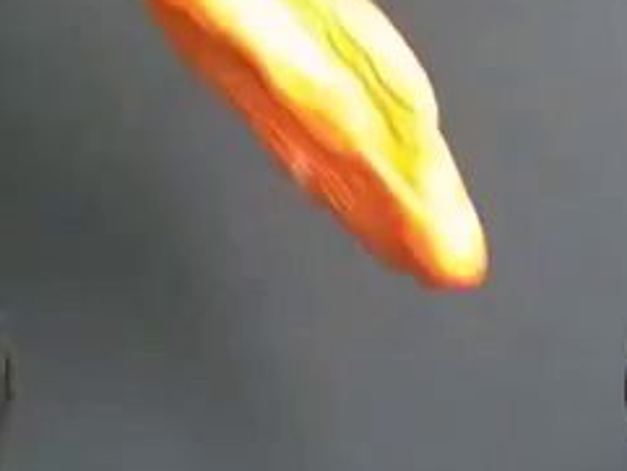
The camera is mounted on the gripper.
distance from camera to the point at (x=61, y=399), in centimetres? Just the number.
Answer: 25.1
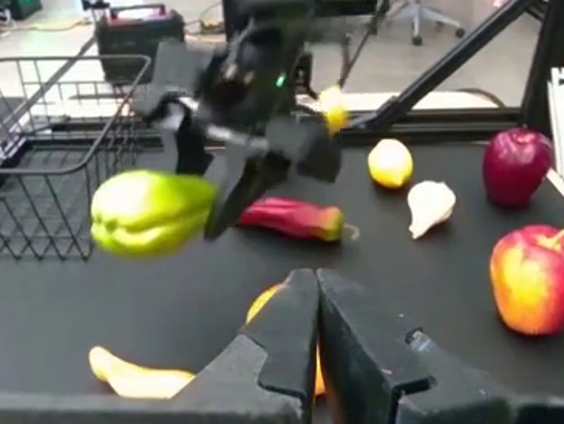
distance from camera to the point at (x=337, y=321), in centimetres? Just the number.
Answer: 8.6
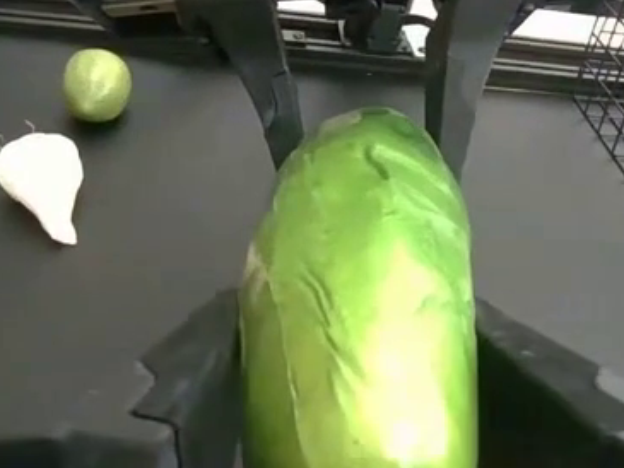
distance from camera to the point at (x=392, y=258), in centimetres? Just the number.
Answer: 8.3
